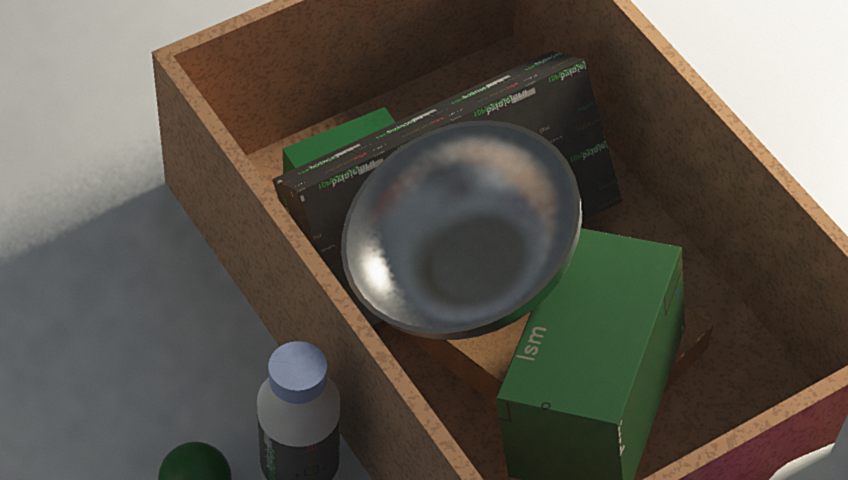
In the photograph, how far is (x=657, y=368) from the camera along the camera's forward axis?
3.616 ft

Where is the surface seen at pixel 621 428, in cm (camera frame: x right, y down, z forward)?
(10.1, 9.6, 104.2)

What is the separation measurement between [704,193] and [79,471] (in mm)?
394

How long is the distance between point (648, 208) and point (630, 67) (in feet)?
0.308

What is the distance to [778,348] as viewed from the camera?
1.197m

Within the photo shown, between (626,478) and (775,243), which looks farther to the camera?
(775,243)

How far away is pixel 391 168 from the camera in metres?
1.138

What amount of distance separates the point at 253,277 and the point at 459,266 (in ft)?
0.417

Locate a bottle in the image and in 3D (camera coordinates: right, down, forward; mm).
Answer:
(299, 416), at (-64, 91, 1059)

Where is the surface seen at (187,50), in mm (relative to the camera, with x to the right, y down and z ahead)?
(-135, -108, 1164)

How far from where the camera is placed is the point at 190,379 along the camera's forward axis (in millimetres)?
1173

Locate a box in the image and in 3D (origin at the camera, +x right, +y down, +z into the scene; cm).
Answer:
(594, 362), at (8.8, 6.3, 106.0)

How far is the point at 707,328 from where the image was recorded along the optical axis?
1.172 metres

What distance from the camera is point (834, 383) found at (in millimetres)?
1044

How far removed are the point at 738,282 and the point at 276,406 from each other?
1.014 feet

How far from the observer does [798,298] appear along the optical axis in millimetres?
1157

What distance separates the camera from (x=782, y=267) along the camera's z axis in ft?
3.799

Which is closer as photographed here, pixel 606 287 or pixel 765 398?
pixel 606 287
